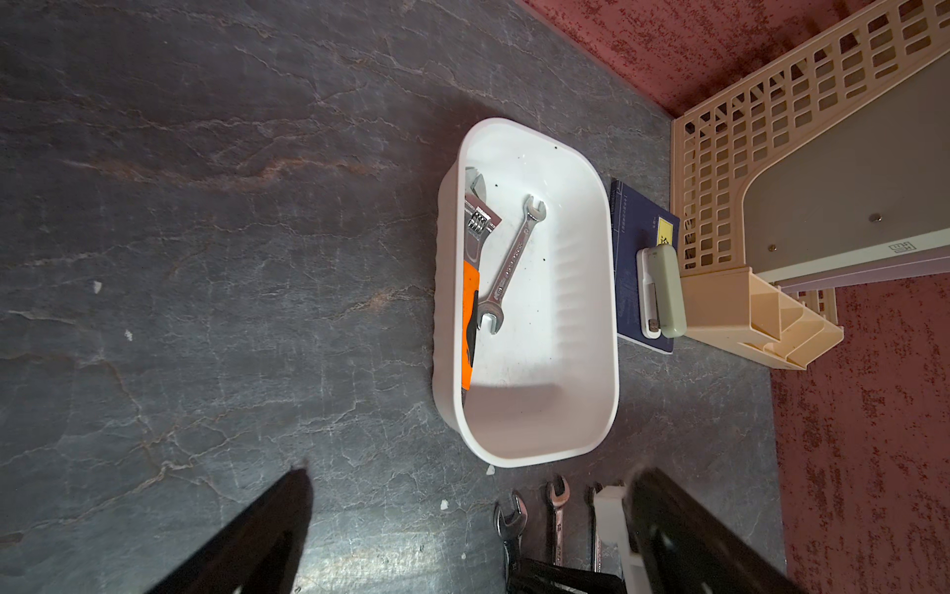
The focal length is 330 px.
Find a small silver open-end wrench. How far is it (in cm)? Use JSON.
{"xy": [490, 306], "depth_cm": 30.7}
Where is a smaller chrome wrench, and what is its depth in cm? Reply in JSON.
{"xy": [509, 526], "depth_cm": 29.8}
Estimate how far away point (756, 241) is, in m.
0.415
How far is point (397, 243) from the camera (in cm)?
27.9
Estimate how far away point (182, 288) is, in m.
0.205
